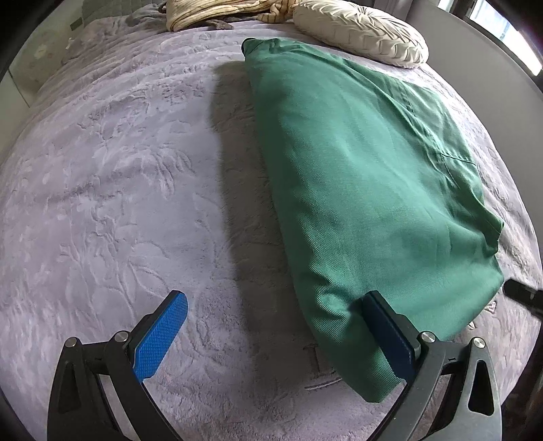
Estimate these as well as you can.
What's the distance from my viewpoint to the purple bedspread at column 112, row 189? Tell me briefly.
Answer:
0.169 m, roughly.
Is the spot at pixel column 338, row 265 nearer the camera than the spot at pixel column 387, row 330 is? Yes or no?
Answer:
No
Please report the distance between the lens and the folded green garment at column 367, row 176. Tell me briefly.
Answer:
Roughly 0.128 m.
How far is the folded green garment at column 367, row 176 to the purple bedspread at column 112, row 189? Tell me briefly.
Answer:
Best guess: 0.233 m.
